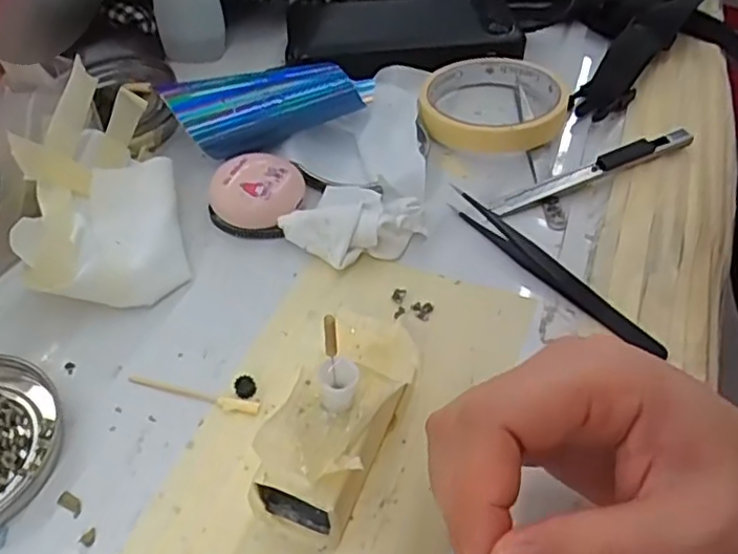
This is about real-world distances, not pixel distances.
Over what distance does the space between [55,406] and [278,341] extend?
9.5cm

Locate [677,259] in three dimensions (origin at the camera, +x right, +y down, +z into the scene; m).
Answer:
(0.154, -0.009, 0.330)

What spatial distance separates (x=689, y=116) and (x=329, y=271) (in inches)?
9.97

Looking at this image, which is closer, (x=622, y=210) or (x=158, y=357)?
(x=158, y=357)

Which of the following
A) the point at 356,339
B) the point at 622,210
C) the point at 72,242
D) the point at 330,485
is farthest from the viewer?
the point at 622,210

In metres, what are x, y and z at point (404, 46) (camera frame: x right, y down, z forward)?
(0.023, -0.148, 0.426)

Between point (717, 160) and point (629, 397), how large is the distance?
0.26 m

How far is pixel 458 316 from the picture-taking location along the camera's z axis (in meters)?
0.31

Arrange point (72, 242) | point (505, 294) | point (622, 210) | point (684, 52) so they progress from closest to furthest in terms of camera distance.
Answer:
point (72, 242) → point (505, 294) → point (622, 210) → point (684, 52)

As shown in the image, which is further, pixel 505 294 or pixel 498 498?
pixel 505 294

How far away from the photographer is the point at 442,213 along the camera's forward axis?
353 mm

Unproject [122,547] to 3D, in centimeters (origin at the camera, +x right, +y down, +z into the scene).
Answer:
(-8.9, 9.7, 23.9)

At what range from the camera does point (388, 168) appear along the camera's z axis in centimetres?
36.8

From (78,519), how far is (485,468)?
162 millimetres

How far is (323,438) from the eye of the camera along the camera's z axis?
230 mm

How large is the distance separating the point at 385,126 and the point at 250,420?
0.645 ft

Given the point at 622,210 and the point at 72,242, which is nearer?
the point at 72,242

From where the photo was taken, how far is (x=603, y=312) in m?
0.31

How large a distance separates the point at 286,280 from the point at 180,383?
0.07 meters

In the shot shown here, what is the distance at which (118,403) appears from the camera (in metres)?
0.28

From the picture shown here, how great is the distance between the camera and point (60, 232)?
11.39 inches

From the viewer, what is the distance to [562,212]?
1.166 feet

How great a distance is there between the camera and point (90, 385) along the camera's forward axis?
28.2 cm
